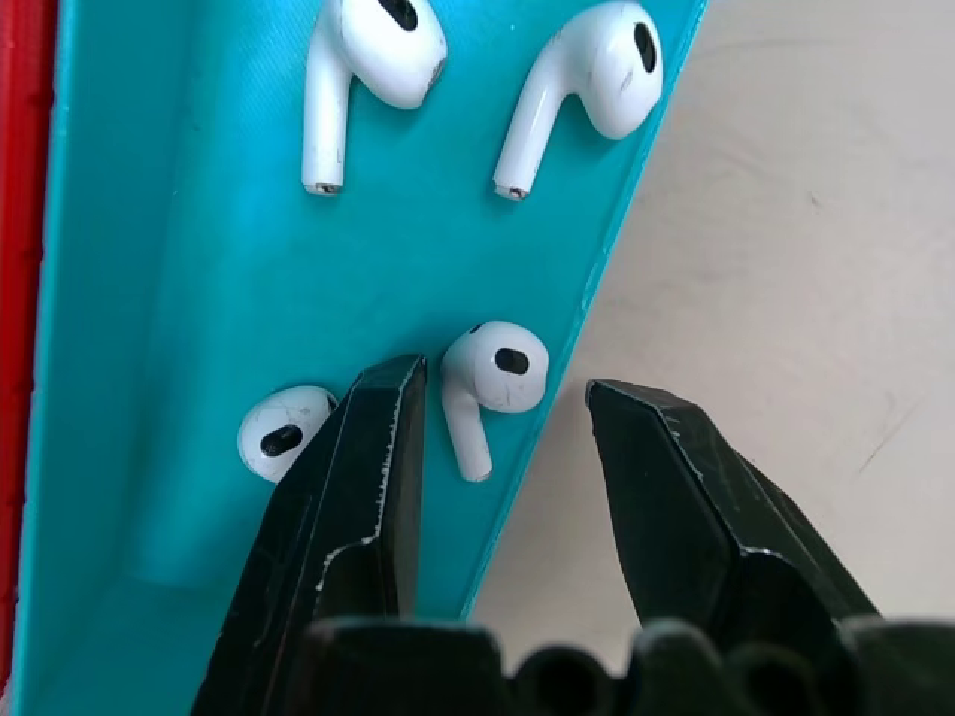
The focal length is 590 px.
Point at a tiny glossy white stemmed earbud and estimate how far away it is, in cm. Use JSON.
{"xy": [496, 366], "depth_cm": 9.5}
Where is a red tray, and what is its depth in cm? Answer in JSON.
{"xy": [24, 220], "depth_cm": 6.2}
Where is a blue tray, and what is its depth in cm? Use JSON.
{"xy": [206, 287], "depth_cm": 9.7}
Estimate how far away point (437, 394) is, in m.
0.107
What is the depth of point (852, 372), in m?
0.118
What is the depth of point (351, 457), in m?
0.071
